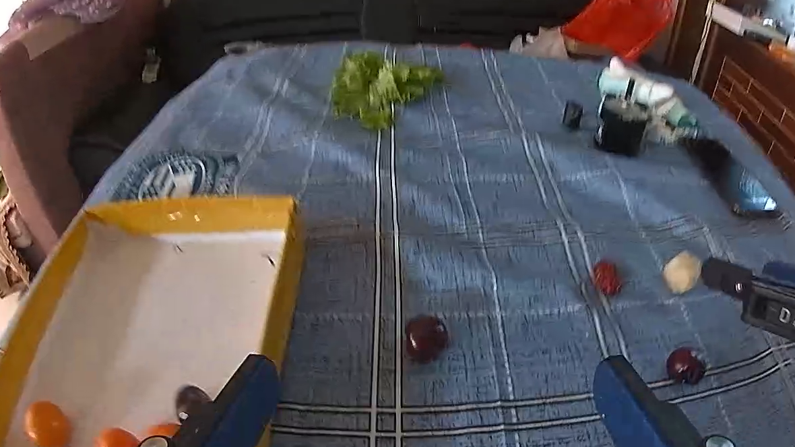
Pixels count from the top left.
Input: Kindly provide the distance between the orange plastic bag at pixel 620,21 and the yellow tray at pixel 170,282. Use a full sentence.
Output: The distance of the orange plastic bag at pixel 620,21 from the yellow tray at pixel 170,282 is about 1249 mm.
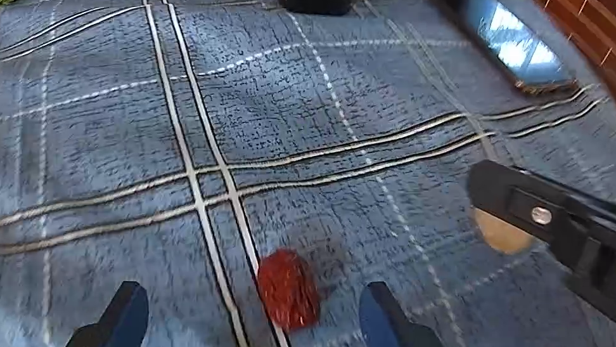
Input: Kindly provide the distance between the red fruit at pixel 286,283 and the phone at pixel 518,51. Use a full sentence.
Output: The distance of the red fruit at pixel 286,283 from the phone at pixel 518,51 is about 254 mm.
